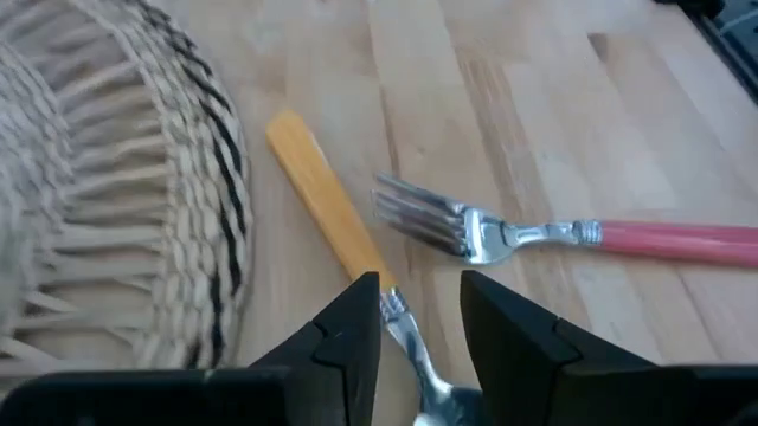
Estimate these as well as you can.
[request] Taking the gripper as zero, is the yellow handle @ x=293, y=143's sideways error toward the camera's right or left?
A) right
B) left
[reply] B
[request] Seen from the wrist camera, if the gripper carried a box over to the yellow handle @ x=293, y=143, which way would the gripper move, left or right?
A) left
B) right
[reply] A
